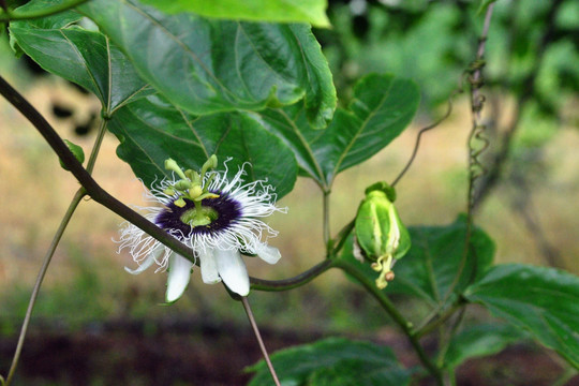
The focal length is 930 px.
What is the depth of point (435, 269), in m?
0.51
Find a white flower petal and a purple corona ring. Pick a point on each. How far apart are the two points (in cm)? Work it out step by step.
White flower petal: pixel (233, 270), depth ≈ 33.4 cm
Purple corona ring: pixel (204, 226), depth ≈ 35.6 cm
Offset across the image ≈ 1.9 cm
Depth offset = 35.6 - 33.4 = 2.2 cm
Distance = √(offset across the image² + depth offset²) = √(1.9² + 2.2²) = 2.9 cm
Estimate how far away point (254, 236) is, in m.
0.36
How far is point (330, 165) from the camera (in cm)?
41.7
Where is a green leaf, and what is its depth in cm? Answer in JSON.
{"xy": [198, 143], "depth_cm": 35.7}
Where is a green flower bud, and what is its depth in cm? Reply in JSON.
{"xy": [381, 231], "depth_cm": 35.3}
